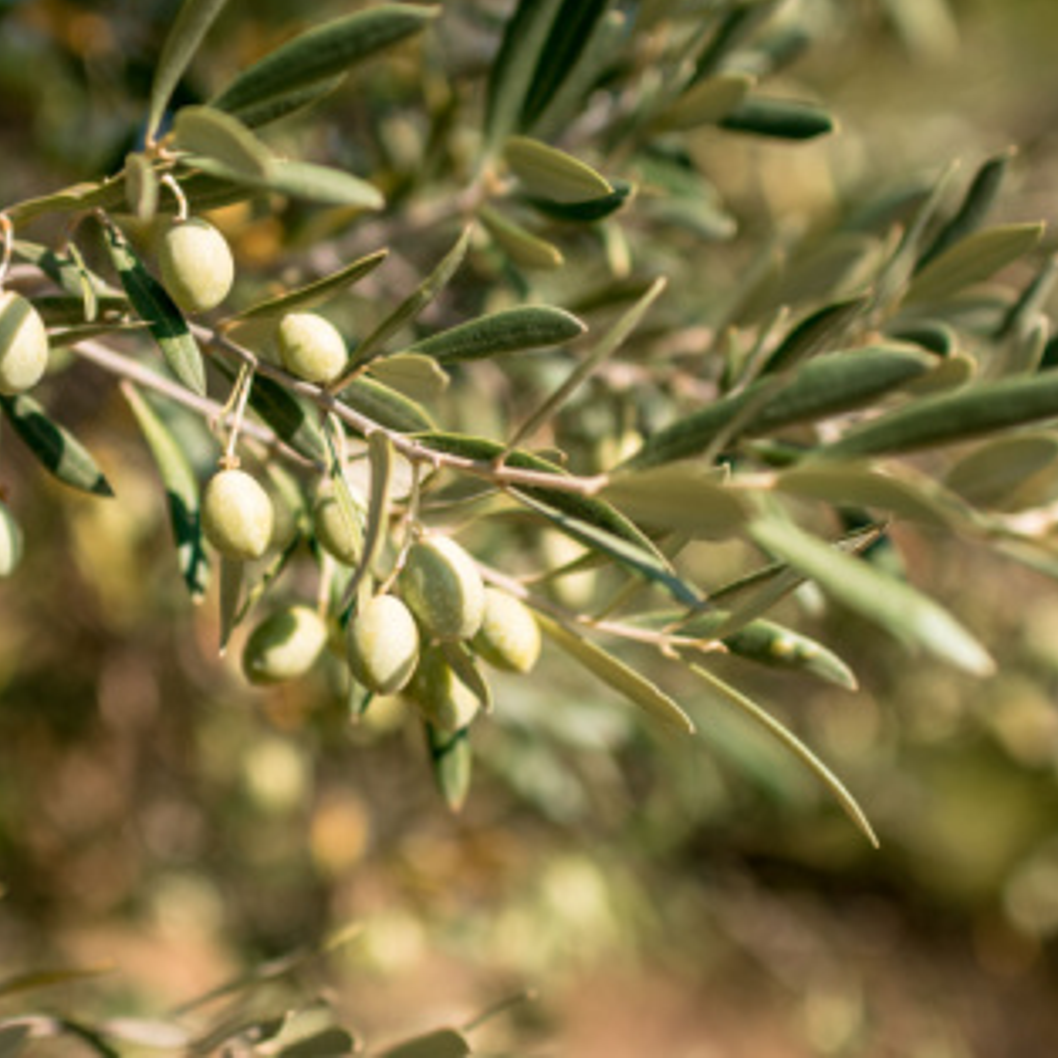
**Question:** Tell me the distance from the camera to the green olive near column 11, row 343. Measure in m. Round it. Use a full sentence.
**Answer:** Looking through the camera, the green olive near column 11, row 343 is about 0.33 m away.

